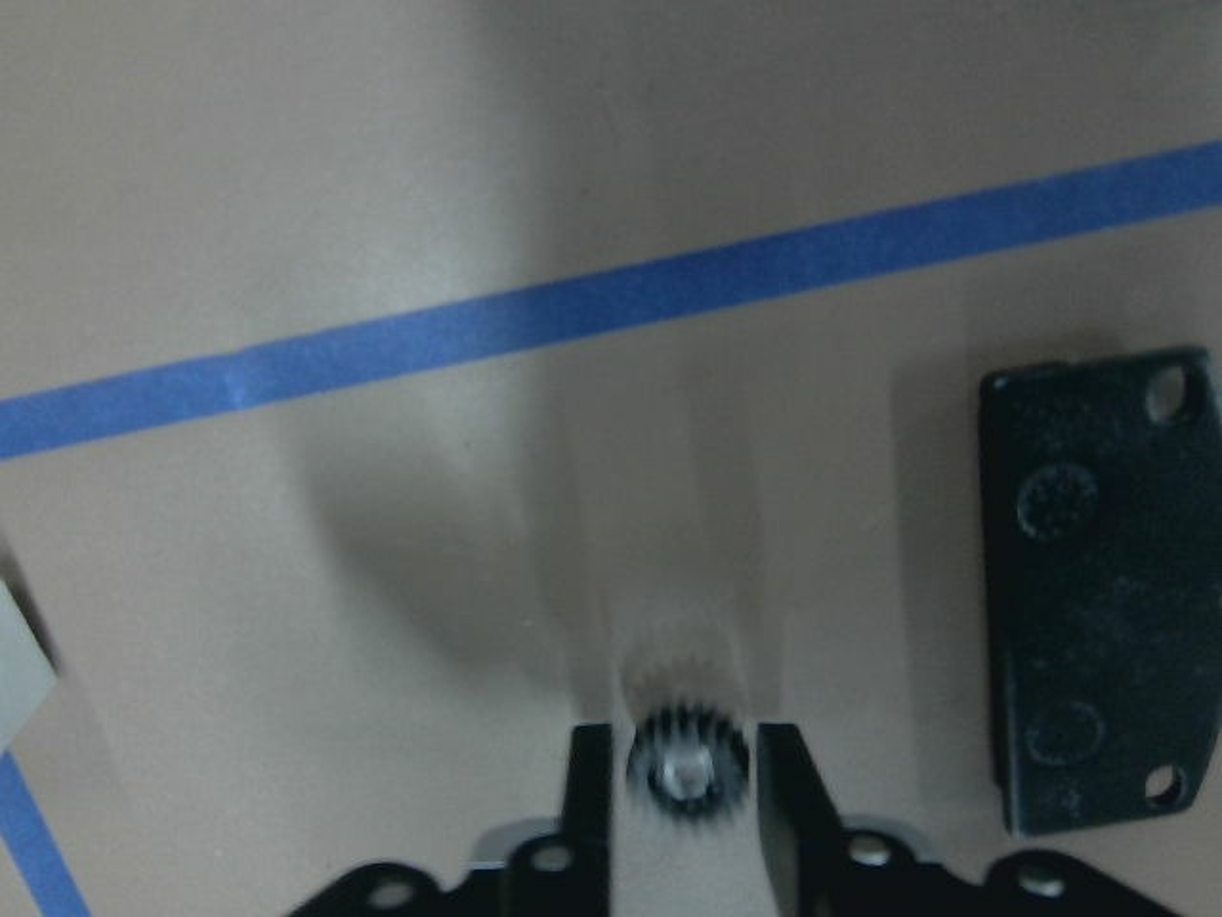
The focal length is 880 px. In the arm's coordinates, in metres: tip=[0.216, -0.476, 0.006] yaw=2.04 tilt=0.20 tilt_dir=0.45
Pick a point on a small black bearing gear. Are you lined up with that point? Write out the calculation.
Small black bearing gear: pixel (690, 755)
Going straight down, the gripper lands at: (684, 778)
Error right in the picture ≈ 0.001 m
Error up in the picture ≈ 0.010 m
Picture right, in the arm's axes = (cos(yaw), sin(yaw)) = (cos(2.04), sin(2.04)) = (-0.452, 0.892)
Picture up, in the arm's axes = (-sin(yaw), cos(yaw)) = (-0.892, -0.452)
Move = error right × picture right + error up × picture up = 0.001 × (-0.452, 0.892) + 0.010 × (-0.892, -0.452) = (-0.009, -0.004) m
Goal = tip + move = (0.216, -0.476) + (-0.009, -0.004) = (0.207, -0.480) m
Distance to move = √((-0.009)² + (-0.004)²) = 0.010 m
Lined up (within 0.02 m)? 0.010 < 0.02, so yes
